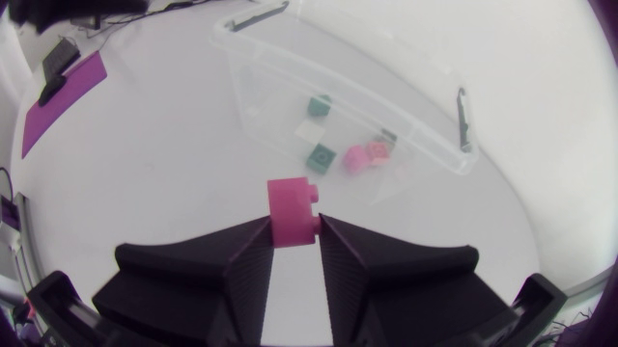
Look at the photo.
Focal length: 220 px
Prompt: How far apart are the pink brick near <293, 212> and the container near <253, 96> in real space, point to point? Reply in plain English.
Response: In the real scene, the pink brick near <293, 212> and the container near <253, 96> are separated by 18.0 centimeters, point to point.

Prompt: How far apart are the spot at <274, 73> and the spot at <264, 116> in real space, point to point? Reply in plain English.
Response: In the real scene, the spot at <274, 73> and the spot at <264, 116> are separated by 8.5 centimeters, point to point.

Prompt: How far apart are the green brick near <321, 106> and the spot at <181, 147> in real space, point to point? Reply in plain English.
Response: In the real scene, the green brick near <321, 106> and the spot at <181, 147> are separated by 22.4 centimeters, point to point.

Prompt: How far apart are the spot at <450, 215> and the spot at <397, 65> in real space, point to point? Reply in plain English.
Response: In the real scene, the spot at <450, 215> and the spot at <397, 65> are separated by 27.2 centimeters, point to point.

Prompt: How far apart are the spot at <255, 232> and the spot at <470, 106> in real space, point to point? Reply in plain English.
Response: In the real scene, the spot at <255, 232> and the spot at <470, 106> are separated by 28.1 centimeters, point to point.

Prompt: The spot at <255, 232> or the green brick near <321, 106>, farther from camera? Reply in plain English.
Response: Ranking the spot at <255, 232> and the green brick near <321, 106> by depth, the farther comes out as the green brick near <321, 106>.

